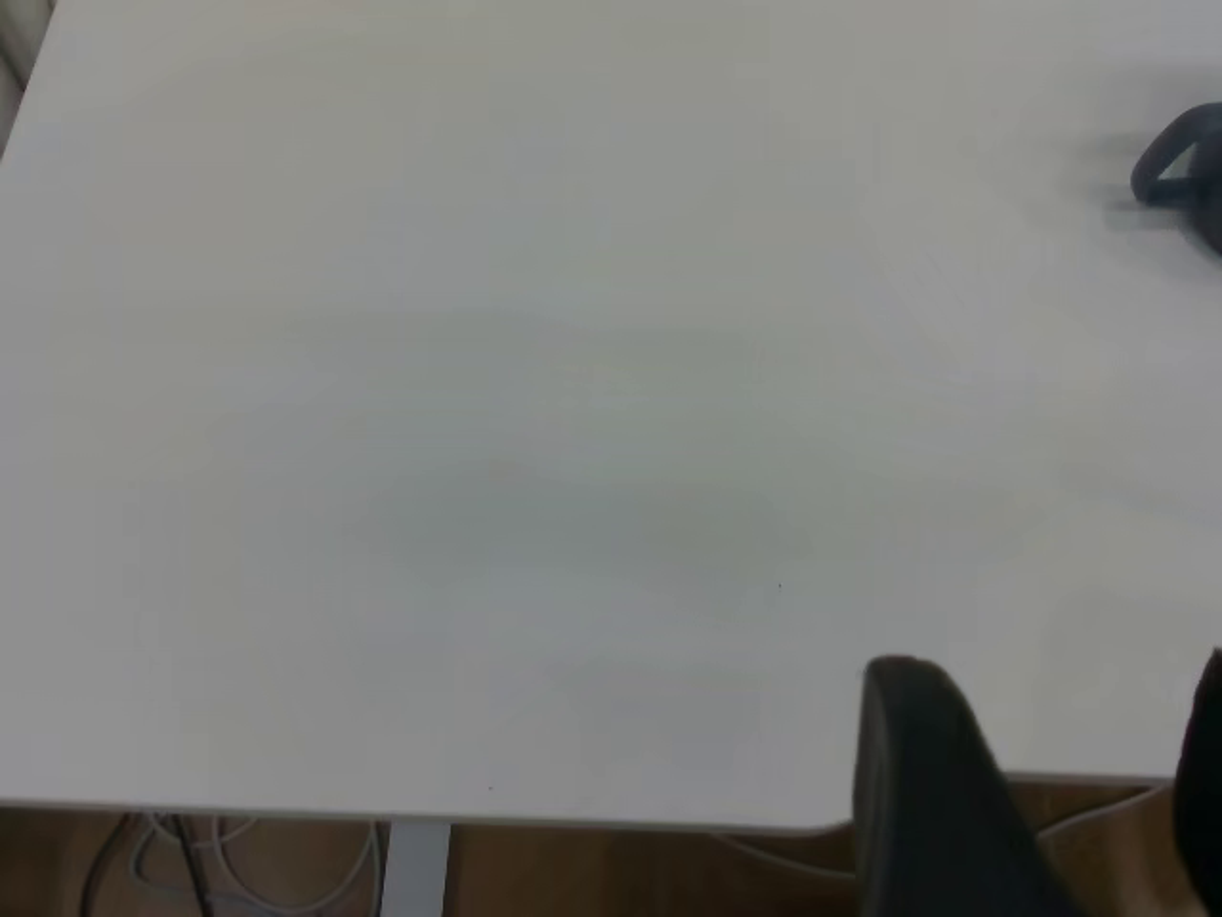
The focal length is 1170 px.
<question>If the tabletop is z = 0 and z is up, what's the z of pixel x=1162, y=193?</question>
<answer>Approx. 1.8 centimetres.</answer>
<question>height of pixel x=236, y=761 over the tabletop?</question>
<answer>Approx. 0.0 centimetres.</answer>
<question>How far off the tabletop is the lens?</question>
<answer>Approx. 45.3 centimetres.</answer>
